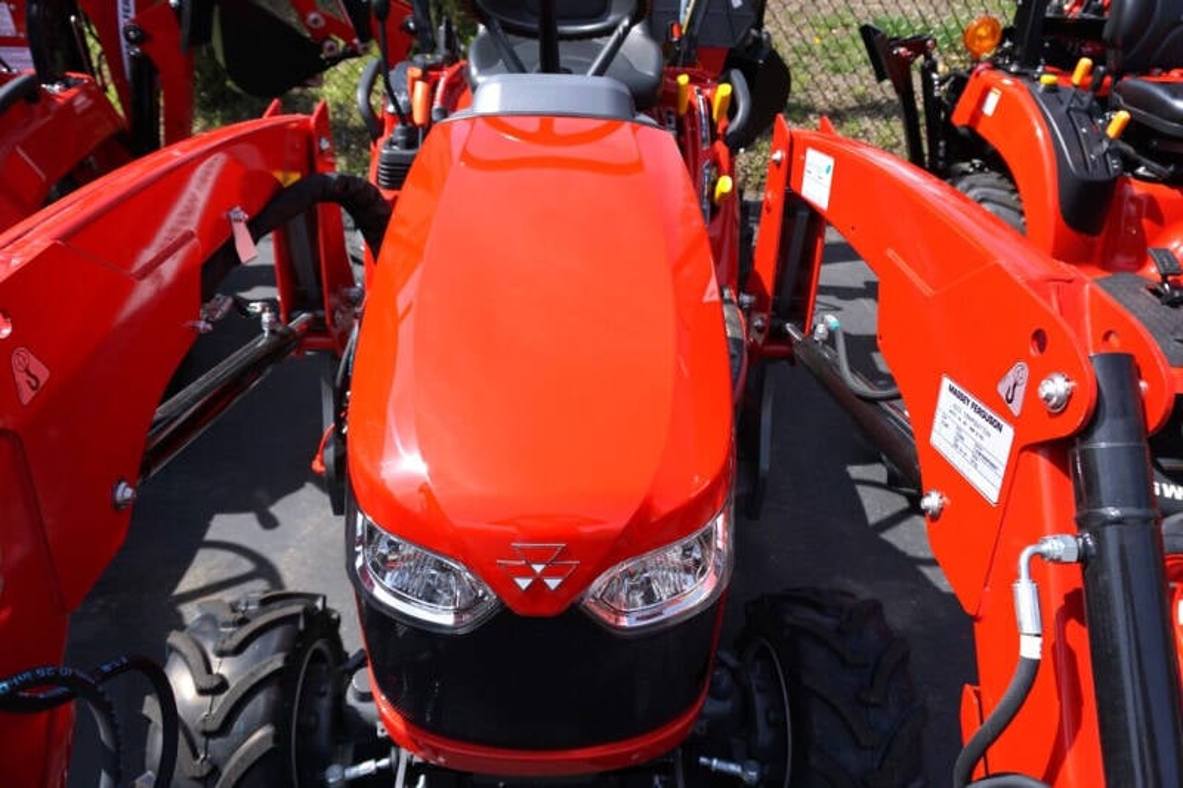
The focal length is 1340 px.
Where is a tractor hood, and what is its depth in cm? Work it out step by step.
Position in the image: (543, 357)
Edges: (530, 614), (556, 121)
Apparent size = √((556 - 530)² + (614 - 121)²) = 494 px
Physical size ≈ 73.0 cm
Depth = focal length · physical size / apparent size = 1340 · 73.0 / 494 = 198.0 cm
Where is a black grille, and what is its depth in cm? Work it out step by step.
Position in the image: (539, 679)
Edges: (376, 676), (704, 679)
Apparent size = √((704 - 376)² + (679 - 676)²) = 328 px
Physical size ≈ 48.0 cm
Depth = focal length · physical size / apparent size = 1340 · 48.0 / 328 = 196.1 cm
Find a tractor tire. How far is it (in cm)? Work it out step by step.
Position in the image: (255, 692)
Edges: (203, 787), (306, 595)
Apparent size = √((306 - 203)² + (787 - 595)²) = 218 px
Physical size ≈ 36.1 cm
Depth = focal length · physical size / apparent size = 1340 · 36.1 / 218 = 221.9 cm
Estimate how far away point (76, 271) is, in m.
2.070
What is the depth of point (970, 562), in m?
2.034
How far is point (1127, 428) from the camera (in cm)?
178.0
